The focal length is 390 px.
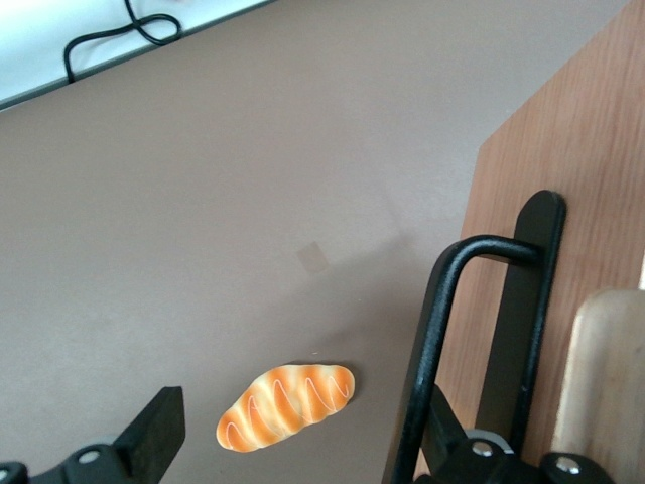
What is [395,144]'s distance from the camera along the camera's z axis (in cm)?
40.4

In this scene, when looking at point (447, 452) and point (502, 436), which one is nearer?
point (447, 452)

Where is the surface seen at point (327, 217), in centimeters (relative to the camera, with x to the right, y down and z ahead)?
(0.2, -3.1, 39.6)

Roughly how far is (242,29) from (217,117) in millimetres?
103

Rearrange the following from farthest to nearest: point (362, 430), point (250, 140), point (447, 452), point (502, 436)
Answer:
point (250, 140) → point (362, 430) → point (502, 436) → point (447, 452)

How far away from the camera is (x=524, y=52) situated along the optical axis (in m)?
0.414

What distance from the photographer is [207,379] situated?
37.9cm

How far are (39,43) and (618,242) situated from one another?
510mm

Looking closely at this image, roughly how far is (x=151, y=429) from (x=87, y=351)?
323 millimetres

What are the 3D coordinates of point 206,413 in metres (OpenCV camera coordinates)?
(-0.115, 0.160, 0.376)

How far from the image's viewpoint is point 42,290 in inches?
15.34

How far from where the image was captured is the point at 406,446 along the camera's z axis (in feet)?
0.394

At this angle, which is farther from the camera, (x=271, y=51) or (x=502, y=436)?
(x=271, y=51)

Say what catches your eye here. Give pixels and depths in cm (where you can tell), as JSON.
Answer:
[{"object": "orange bread roll", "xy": [286, 407], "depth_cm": 34.5}, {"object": "thin black wire handle", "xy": [434, 333]}]

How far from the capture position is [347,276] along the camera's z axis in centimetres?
39.0

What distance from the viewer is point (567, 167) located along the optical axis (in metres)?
0.141

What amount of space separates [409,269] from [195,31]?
1.124ft

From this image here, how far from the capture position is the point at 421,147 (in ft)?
1.324
